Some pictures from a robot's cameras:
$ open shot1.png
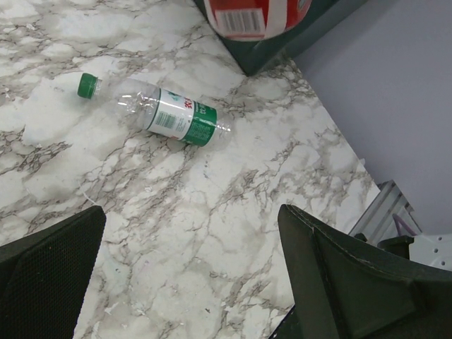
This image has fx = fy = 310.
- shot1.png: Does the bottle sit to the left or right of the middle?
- left
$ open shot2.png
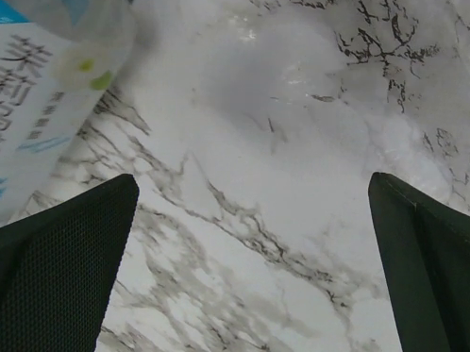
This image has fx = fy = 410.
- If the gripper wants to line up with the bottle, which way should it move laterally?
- left
